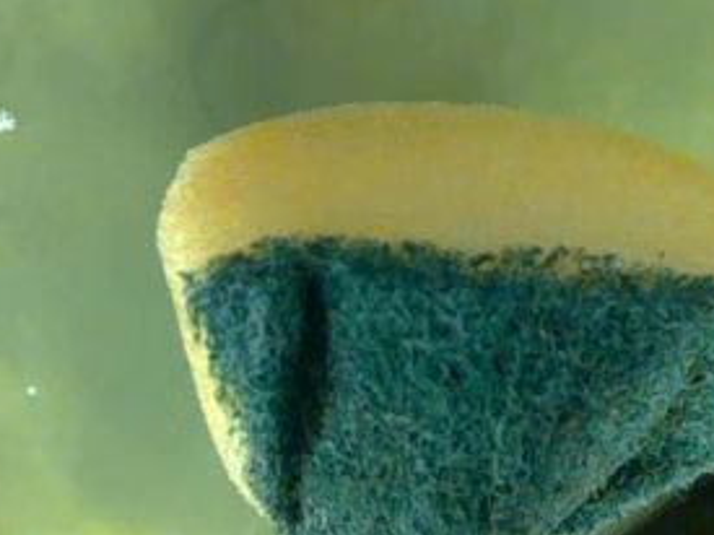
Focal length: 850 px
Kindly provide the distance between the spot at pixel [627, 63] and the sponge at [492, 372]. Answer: Looks like 0.090 m.
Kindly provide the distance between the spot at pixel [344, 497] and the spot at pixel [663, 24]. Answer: Looks like 0.100 m.
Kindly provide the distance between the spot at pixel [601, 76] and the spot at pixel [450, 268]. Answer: Looks like 0.089 m.
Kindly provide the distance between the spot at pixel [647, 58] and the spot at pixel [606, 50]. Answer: Looks like 0.007 m.
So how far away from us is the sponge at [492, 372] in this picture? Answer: 0.064 m from the camera.
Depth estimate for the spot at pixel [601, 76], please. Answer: 0.138 m from the camera.
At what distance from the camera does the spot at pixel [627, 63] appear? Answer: That's 0.137 m.
